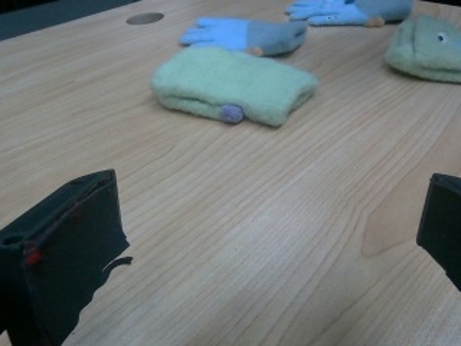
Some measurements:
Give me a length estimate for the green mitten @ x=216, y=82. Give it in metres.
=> ~0.109 m.
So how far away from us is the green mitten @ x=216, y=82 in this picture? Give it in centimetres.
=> ~22.1 cm.
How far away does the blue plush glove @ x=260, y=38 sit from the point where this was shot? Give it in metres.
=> ~0.298 m.
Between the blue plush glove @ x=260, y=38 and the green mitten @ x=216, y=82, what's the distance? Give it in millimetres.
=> ~107 mm.
